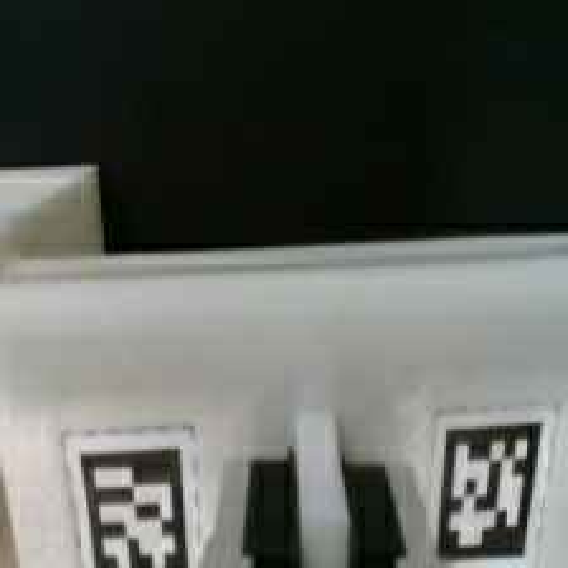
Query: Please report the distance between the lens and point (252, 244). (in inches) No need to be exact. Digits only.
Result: 5
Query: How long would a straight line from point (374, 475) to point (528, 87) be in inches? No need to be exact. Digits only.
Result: 4
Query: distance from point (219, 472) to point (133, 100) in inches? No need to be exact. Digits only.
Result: 3
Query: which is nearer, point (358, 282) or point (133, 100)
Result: point (358, 282)
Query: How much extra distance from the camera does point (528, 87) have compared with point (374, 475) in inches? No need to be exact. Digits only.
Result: 1
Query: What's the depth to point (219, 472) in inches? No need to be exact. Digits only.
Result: 4
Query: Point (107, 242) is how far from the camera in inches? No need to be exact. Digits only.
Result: 5
